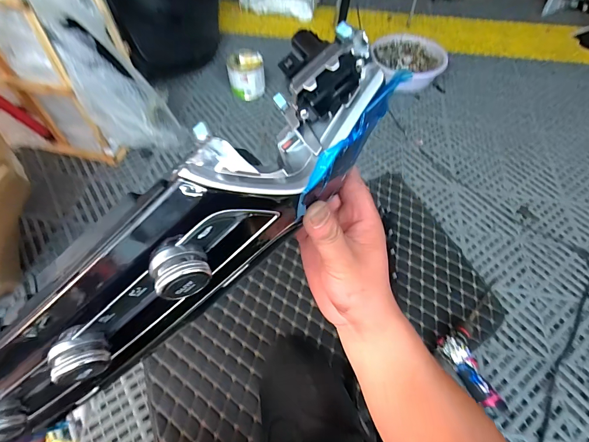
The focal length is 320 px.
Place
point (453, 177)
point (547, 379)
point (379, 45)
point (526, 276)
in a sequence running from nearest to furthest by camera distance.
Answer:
point (547, 379)
point (526, 276)
point (453, 177)
point (379, 45)

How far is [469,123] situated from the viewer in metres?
1.49

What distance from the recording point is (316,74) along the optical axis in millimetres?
195

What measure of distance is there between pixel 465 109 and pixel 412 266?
3.124ft

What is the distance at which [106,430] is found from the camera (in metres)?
0.82

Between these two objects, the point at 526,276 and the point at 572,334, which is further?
the point at 526,276

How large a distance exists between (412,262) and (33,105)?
1.46 m

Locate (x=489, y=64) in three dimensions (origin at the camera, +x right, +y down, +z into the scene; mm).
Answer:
(1092, -877, 1816)

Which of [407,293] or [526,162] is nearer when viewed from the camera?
[407,293]

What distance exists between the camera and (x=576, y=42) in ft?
6.56

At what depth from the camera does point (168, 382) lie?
867mm

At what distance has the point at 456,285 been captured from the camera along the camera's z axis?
1.02 meters

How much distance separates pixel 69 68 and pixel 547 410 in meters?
1.68

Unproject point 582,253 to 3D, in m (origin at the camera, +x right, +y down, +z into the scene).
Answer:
(0.989, 0.111, 1.113)

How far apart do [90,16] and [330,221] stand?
48.85 inches

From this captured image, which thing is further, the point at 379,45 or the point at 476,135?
the point at 379,45

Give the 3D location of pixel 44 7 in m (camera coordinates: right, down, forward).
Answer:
(-0.733, -0.625, 0.949)

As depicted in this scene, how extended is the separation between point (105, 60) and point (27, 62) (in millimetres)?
221

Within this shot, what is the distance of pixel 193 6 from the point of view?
6.047 feet

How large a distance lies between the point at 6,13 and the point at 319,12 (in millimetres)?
1803

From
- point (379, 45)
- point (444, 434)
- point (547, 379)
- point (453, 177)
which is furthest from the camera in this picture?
point (379, 45)

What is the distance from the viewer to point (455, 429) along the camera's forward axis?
30.3cm

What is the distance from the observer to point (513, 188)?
128.8cm
